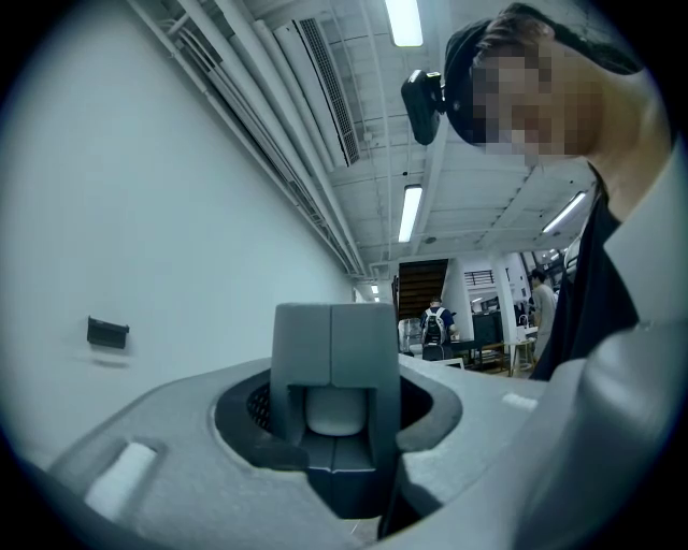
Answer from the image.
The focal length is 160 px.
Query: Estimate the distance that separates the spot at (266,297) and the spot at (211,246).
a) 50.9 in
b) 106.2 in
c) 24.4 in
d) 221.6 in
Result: c)
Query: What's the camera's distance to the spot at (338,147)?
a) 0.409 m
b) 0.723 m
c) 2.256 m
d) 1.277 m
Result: d)
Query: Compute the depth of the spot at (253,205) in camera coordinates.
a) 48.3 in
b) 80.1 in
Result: a)
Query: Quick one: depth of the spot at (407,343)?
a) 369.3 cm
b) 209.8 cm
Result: a)
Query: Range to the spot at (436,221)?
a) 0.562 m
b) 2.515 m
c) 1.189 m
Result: b)
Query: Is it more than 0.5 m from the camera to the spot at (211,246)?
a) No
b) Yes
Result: b)
